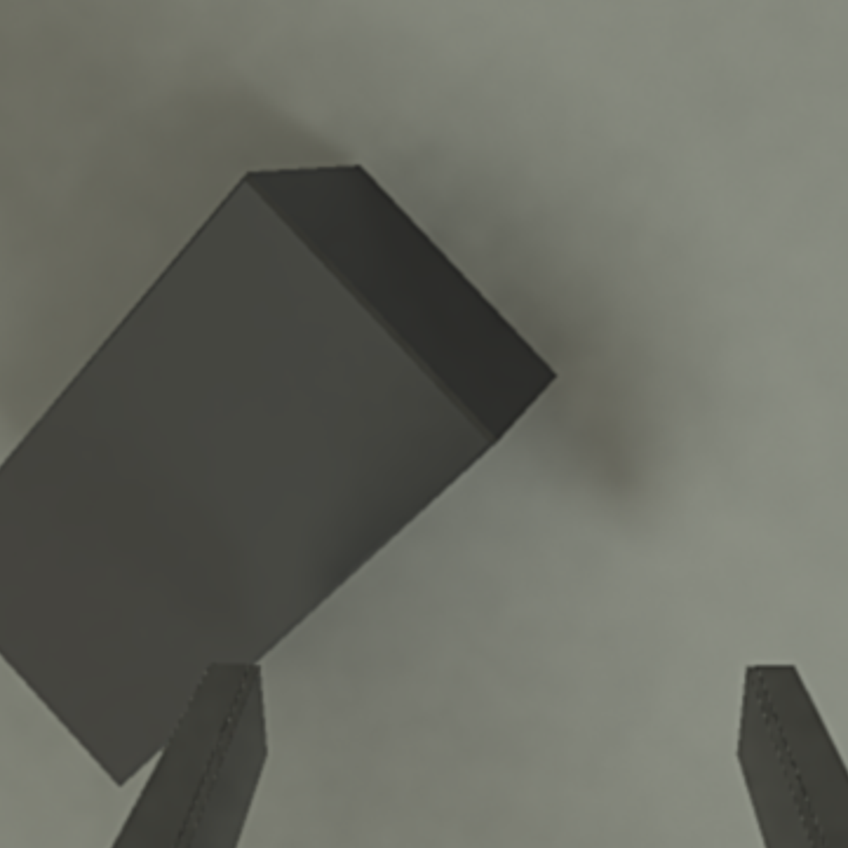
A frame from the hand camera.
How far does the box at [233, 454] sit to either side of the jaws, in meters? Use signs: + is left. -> 0.040
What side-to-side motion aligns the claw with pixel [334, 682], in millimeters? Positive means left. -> 35
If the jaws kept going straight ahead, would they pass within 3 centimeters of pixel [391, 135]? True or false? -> False.
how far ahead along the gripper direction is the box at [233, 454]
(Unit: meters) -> 0.022
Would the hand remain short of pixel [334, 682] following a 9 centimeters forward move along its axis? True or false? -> False.
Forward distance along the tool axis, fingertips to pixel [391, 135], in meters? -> 0.062
